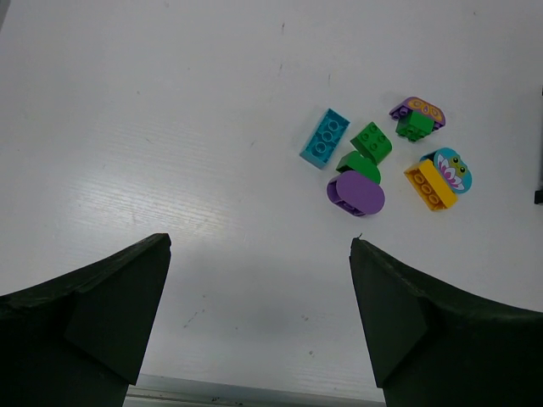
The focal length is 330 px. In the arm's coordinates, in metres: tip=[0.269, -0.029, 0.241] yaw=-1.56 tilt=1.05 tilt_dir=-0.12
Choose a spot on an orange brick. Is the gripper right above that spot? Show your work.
Orange brick: pixel (427, 184)
Spot straight below the gripper: (220, 251)
Offset right in the picture ≈ 0.249 m
Offset up in the picture ≈ 0.084 m
Picture right, in the arm's axes = (cos(yaw), sin(yaw)) = (cos(-1.56), sin(-1.56)) = (0.011, -1.000)
Picture up, in the arm's axes = (-sin(yaw), cos(yaw)) = (1.000, 0.011)
Move = offset right · picture right + offset up · picture up = 0.249 · (0.011, -1.000) + 0.084 · (1.000, 0.011) = (0.087, -0.248) m
Target = tip + move = (0.269, -0.029) + (0.087, -0.248) = (0.356, -0.277) m
Length of the move = √(0.087² + (-0.248)²) = 0.263 m
Lined up (within 0.02 m)? 0.263 ≥ 0.02, so no
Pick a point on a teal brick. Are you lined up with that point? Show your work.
Teal brick: pixel (324, 137)
Spot straight below the gripper: (220, 251)
Offset right in the picture ≈ 0.119 m
Offset up in the picture ≈ 0.137 m
Picture right, in the arm's axes = (cos(yaw), sin(yaw)) = (cos(-1.56), sin(-1.56)) = (0.011, -1.000)
Picture up, in the arm's axes = (-sin(yaw), cos(yaw)) = (1.000, 0.011)
Move = offset right · picture right + offset up · picture up = 0.119 · (0.011, -1.000) + 0.137 · (1.000, 0.011) = (0.138, -0.117) m
Target = tip + move = (0.269, -0.029) + (0.138, -0.117) = (0.407, -0.146) m
Length of the move = √(0.138² + (-0.117)²) = 0.181 m
Lined up (within 0.02 m)? 0.181 ≥ 0.02, so no
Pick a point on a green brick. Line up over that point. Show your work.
Green brick: pixel (371, 141)
Spot straight below the gripper: (220, 251)
Offset right in the picture ≈ 0.176 m
Offset up in the picture ≈ 0.134 m
Picture right, in the arm's axes = (cos(yaw), sin(yaw)) = (cos(-1.56), sin(-1.56)) = (0.011, -1.000)
Picture up, in the arm's axes = (-sin(yaw), cos(yaw)) = (1.000, 0.011)
Move = offset right · picture right + offset up · picture up = 0.176 · (0.011, -1.000) + 0.134 · (1.000, 0.011) = (0.136, -0.175) m
Target = tip + move = (0.269, -0.029) + (0.136, -0.175) = (0.405, -0.204) m
Length of the move = √(0.136² + (-0.175)²) = 0.222 m
Lined up already (within 0.02 m)? 0.222 ≥ 0.02, so no
